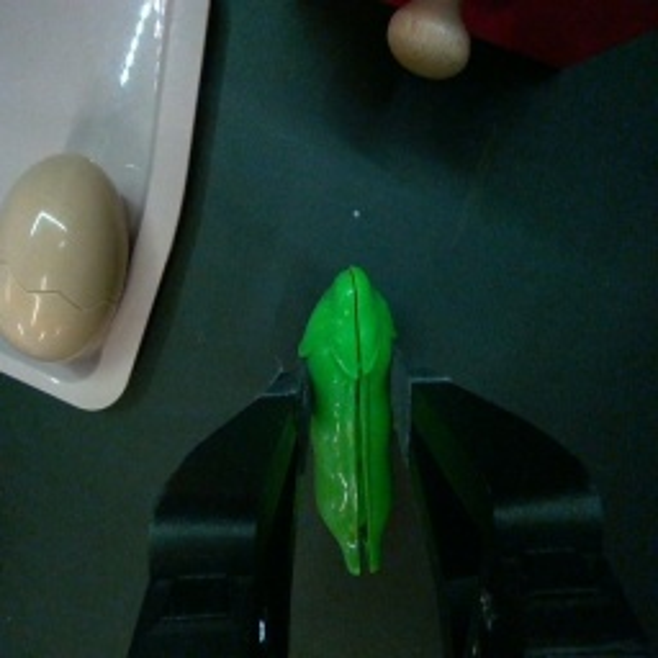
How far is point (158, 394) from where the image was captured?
0.588 ft

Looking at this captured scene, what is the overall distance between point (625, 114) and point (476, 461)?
132mm

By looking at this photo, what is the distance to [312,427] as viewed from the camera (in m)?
0.142

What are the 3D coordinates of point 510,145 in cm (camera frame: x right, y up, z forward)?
(6.9, 5.3, 15.2)

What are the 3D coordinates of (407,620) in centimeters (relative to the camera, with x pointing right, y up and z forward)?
(3.6, -10.0, 18.4)

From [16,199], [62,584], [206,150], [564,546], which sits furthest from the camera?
[62,584]

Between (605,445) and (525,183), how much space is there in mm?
88

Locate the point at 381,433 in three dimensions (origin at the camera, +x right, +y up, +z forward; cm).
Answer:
(1.8, -2.6, 13.6)

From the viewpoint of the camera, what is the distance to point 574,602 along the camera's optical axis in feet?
0.215

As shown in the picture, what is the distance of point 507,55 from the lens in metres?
0.148

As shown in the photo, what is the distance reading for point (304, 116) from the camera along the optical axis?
15.8cm

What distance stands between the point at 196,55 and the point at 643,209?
0.175 metres

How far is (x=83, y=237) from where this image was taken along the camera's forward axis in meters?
0.137

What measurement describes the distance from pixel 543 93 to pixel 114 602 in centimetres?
25.4

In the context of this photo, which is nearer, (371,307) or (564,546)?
(564,546)

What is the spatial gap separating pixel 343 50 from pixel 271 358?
0.096m

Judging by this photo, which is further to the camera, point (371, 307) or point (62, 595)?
point (62, 595)

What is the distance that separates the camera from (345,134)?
15.7 cm

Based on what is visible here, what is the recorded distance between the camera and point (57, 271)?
0.439 ft

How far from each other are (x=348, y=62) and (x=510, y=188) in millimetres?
72

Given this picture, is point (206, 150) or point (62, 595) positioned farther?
point (62, 595)

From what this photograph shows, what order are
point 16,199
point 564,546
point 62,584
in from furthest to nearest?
point 62,584, point 16,199, point 564,546

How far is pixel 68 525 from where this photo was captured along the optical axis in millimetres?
193
